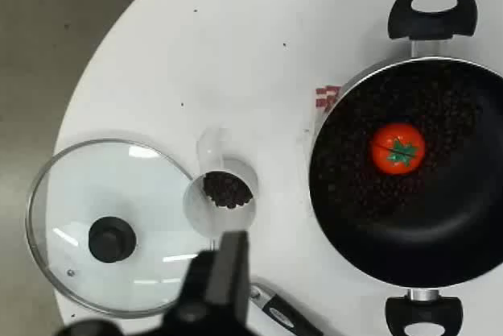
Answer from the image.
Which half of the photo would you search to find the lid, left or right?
Left.

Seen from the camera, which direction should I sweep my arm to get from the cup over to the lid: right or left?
Left.

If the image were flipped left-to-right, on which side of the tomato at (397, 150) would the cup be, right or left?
Right.

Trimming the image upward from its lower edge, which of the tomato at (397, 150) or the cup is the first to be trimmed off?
The cup.

